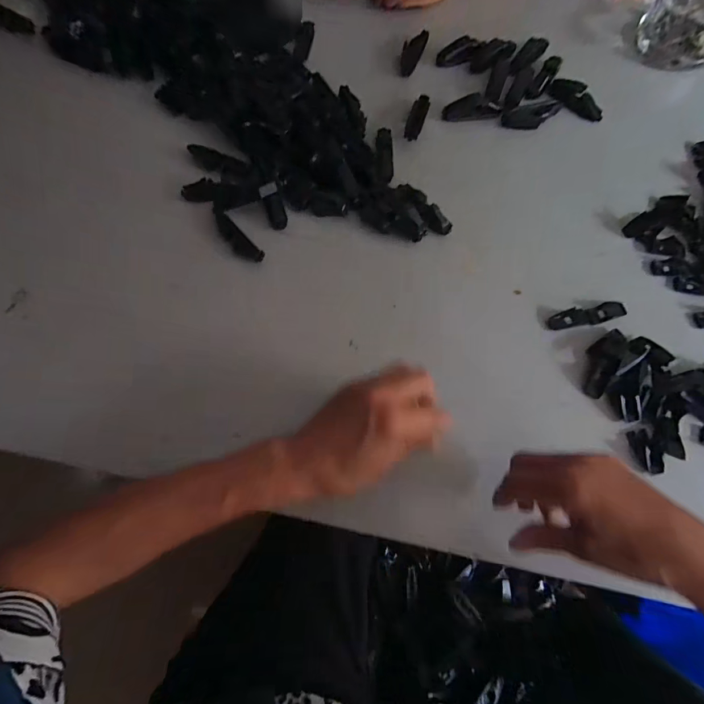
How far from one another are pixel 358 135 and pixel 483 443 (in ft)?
1.256

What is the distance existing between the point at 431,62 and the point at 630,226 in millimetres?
335

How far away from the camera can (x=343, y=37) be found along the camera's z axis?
0.550 m

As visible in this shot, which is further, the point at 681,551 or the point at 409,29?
the point at 409,29

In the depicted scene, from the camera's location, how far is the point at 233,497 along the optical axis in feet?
0.905

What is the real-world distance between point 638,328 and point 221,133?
0.514 metres

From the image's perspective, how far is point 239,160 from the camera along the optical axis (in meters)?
0.454

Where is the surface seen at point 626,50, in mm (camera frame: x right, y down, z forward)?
(395, -432, 570)

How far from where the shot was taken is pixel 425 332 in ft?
1.401

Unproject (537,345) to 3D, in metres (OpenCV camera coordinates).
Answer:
(0.191, -0.007, 0.409)

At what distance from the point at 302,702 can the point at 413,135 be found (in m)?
0.610

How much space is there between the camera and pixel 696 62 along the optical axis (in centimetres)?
54.8

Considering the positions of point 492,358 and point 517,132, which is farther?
point 517,132

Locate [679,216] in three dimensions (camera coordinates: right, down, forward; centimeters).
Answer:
(37.3, -15.5, 45.2)

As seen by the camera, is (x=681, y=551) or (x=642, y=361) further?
(x=642, y=361)

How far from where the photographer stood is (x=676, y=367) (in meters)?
0.387

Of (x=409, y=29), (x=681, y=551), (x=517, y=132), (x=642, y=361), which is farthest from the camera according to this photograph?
(x=409, y=29)

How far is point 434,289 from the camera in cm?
43.1

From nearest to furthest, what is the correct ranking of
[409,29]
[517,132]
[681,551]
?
[681,551], [517,132], [409,29]

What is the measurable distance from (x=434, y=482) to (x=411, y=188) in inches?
12.68

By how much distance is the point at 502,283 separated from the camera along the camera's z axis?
432 mm

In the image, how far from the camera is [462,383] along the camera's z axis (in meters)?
0.416

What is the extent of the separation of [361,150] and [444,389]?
0.972ft
